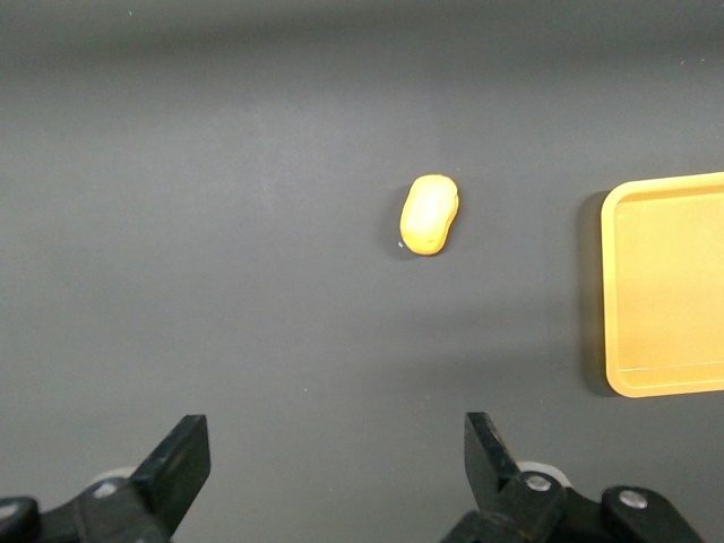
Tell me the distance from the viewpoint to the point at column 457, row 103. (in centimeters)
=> I'd say 52.7 centimeters.
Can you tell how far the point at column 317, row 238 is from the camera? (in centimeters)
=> That's 55.1 centimeters.
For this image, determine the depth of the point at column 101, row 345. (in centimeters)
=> The depth is 57.5 centimeters.
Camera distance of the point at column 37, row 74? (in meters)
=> About 0.534 meters from the camera.
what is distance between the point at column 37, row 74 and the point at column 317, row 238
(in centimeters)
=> 39.7 centimeters
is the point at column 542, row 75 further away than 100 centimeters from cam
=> No
